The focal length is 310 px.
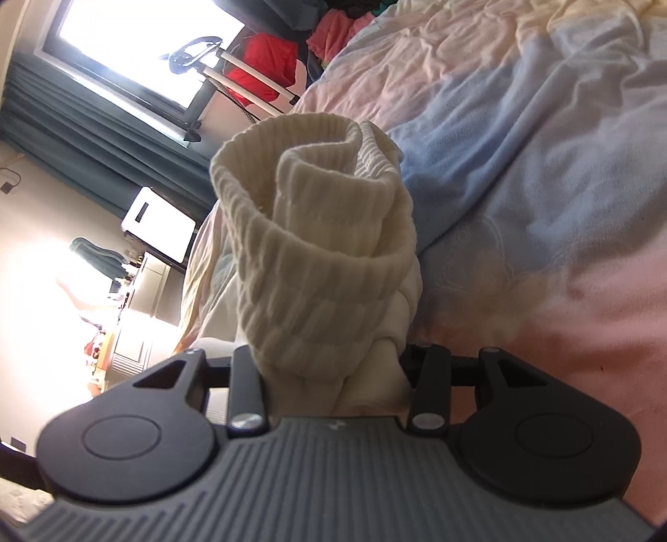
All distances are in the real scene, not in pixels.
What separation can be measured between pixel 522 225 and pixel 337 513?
0.17m

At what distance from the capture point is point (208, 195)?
178.5 centimetres

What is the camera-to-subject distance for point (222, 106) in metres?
1.53

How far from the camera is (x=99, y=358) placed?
0.99 meters

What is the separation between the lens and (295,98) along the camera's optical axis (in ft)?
4.02

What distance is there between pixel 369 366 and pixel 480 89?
0.836ft

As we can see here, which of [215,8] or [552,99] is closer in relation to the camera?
[552,99]

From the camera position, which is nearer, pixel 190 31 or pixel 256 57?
pixel 256 57

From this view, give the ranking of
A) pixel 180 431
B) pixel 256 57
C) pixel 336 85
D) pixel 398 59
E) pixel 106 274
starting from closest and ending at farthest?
1. pixel 180 431
2. pixel 398 59
3. pixel 336 85
4. pixel 256 57
5. pixel 106 274

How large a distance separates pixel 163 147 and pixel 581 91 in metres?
1.94

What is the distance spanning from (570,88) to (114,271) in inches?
83.25

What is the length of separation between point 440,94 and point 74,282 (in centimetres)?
192.4

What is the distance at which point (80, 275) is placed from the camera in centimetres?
135.9

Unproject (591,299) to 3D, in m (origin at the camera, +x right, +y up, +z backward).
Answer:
(0.114, -0.018, -0.105)

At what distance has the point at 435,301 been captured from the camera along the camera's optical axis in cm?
17.8

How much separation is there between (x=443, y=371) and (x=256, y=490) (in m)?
0.06

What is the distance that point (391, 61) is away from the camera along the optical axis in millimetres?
379

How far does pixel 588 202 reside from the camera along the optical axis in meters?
0.12

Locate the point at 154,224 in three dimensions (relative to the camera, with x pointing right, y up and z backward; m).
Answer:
(-0.882, 0.166, -1.290)

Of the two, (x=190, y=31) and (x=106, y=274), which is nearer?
(x=190, y=31)

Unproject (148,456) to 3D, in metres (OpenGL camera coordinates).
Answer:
(-0.035, -0.036, -0.041)

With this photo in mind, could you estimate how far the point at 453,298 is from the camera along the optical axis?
0.555 ft

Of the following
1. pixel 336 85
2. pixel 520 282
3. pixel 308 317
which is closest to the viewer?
pixel 308 317
